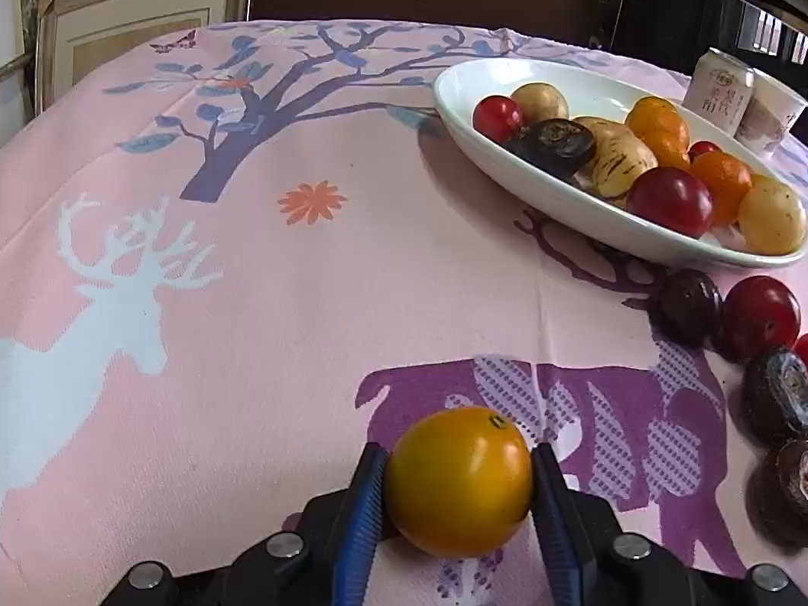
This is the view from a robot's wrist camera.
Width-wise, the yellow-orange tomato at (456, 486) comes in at 0.034 m.
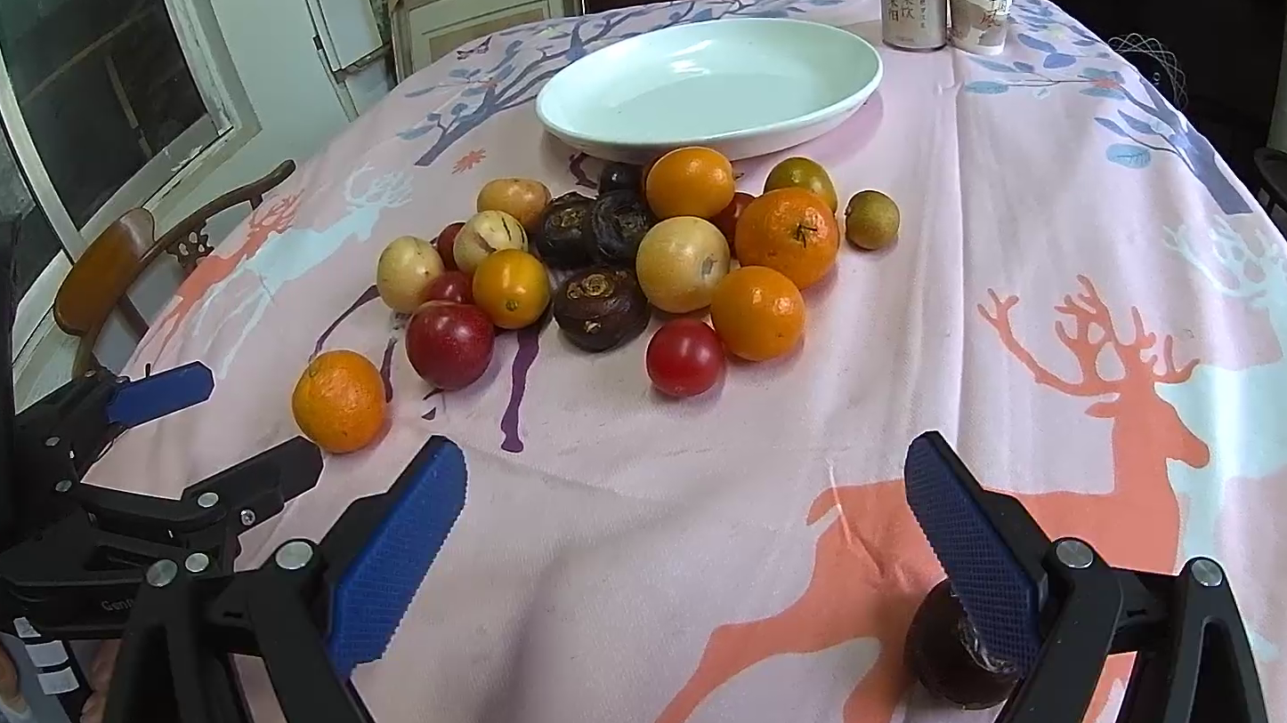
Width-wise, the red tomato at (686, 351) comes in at 0.030 m.
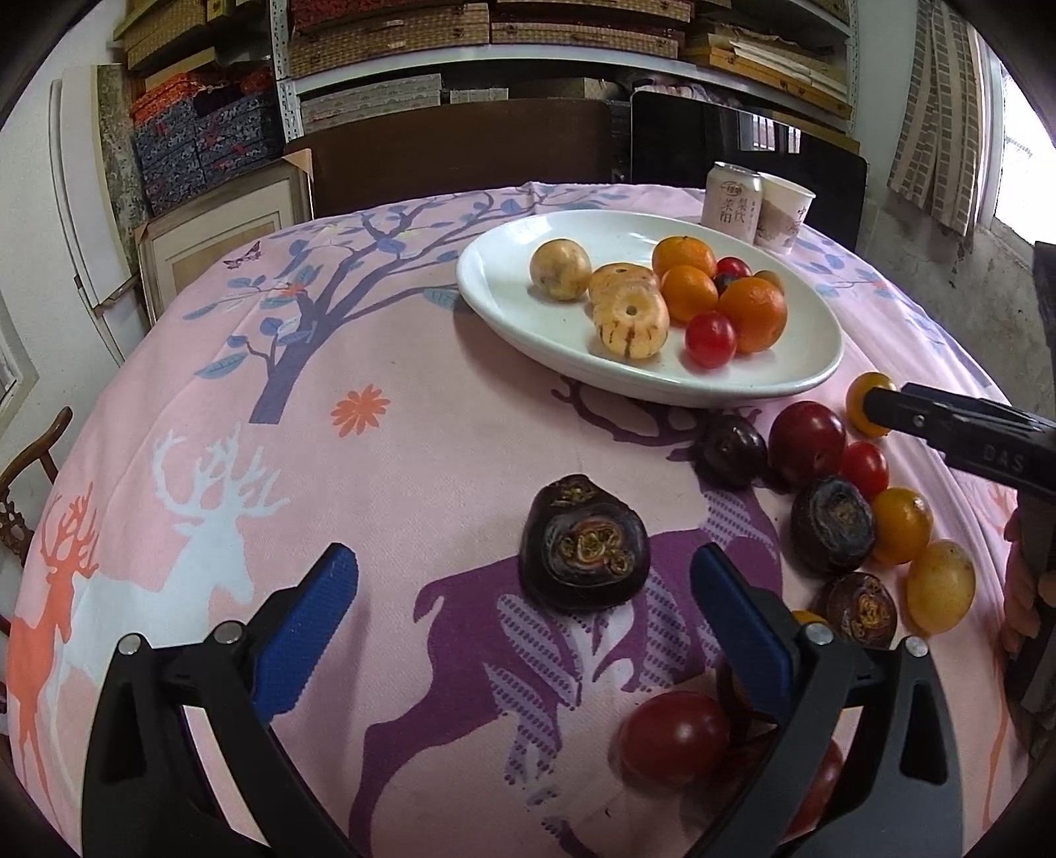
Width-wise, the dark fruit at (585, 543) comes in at 0.042 m.
